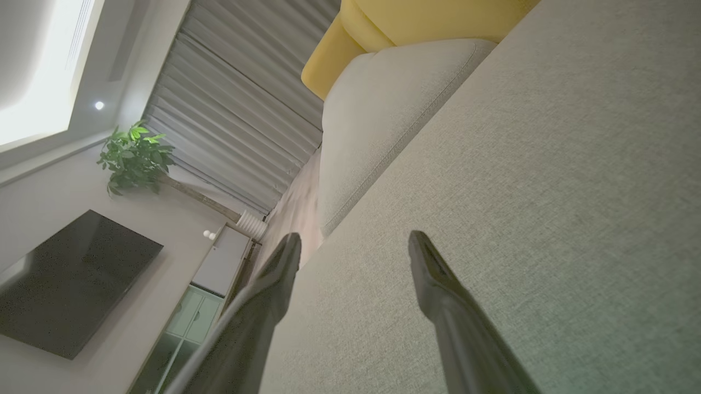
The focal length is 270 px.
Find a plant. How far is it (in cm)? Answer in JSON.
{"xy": [134, 159], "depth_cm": 286.0}
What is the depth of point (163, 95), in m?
3.338
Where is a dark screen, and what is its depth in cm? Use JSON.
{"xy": [71, 284], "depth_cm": 195.6}
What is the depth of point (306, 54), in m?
3.236
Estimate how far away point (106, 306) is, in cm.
201.7
